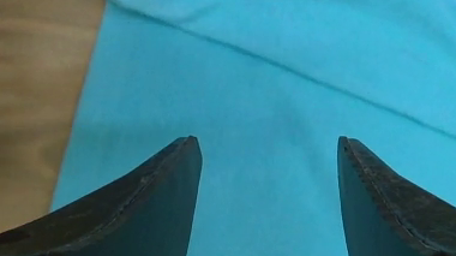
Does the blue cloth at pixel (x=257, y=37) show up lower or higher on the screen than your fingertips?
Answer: Higher.
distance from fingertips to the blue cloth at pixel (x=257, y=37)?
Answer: 9.0 cm.
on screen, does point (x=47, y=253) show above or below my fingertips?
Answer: Below.
